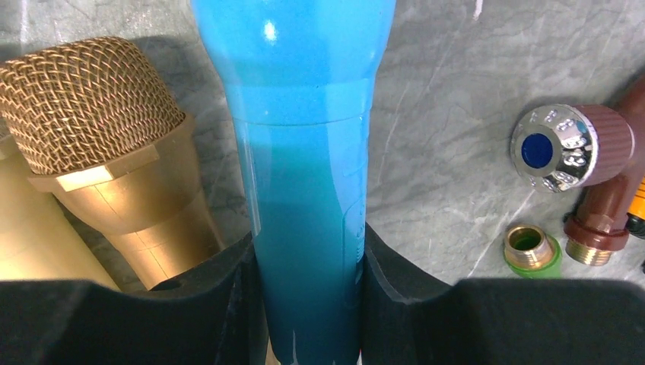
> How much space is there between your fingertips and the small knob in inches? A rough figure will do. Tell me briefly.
Distance is 4 inches.
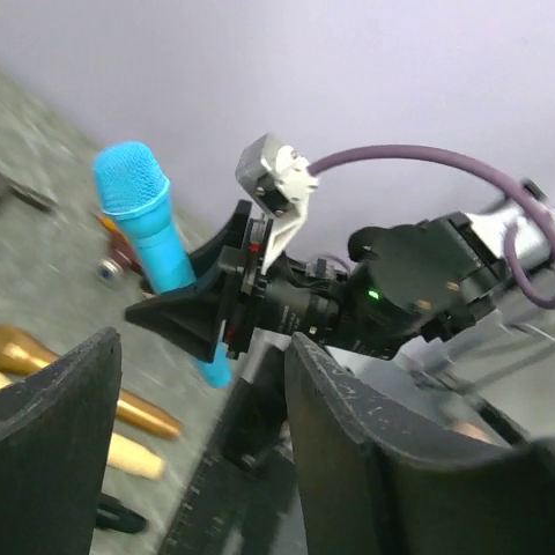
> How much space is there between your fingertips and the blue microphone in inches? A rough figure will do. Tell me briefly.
Distance is 8 inches.
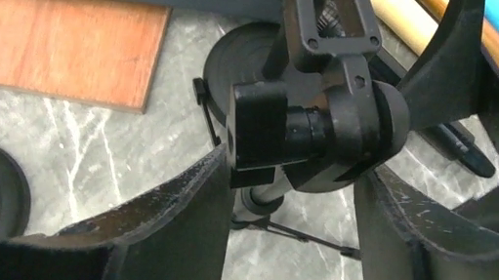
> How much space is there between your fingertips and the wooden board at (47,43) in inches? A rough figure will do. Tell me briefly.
Distance is 10 inches.
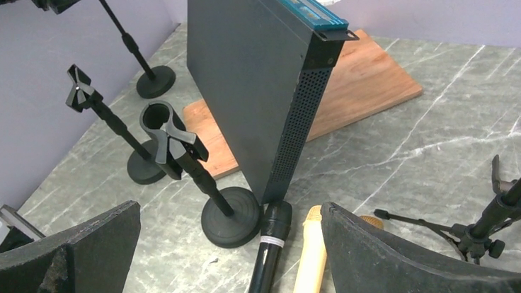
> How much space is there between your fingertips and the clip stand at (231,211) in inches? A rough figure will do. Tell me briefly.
Distance is 14 inches.
